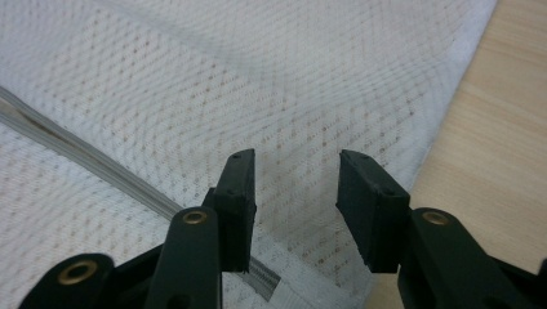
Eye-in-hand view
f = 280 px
What is the distance between the camera and point (392, 149)? In cm, please. Answer: 13.1 cm
Is point (192, 200) farther from the camera than point (169, 93)? (yes/no) Answer: no
which one closer to camera, point (418, 169) or point (514, 41)? Answer: point (418, 169)
